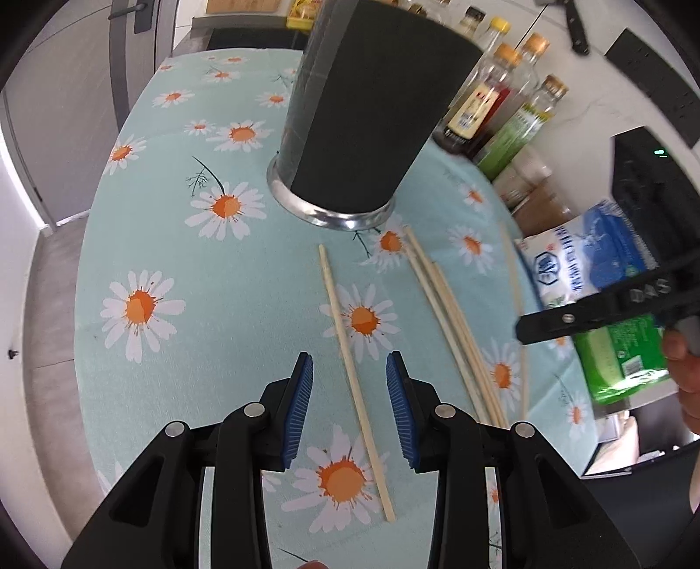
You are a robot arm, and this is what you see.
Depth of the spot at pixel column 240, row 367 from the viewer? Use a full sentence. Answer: The photo places the spot at pixel column 240, row 367 at a depth of 0.139 m.
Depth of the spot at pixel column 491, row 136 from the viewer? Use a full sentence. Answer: The photo places the spot at pixel column 491, row 136 at a depth of 0.320 m.
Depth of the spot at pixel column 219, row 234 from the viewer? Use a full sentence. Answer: The photo places the spot at pixel column 219, row 234 at a depth of 0.170 m.
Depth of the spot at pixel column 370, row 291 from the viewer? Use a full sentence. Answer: The photo places the spot at pixel column 370, row 291 at a depth of 0.190 m.
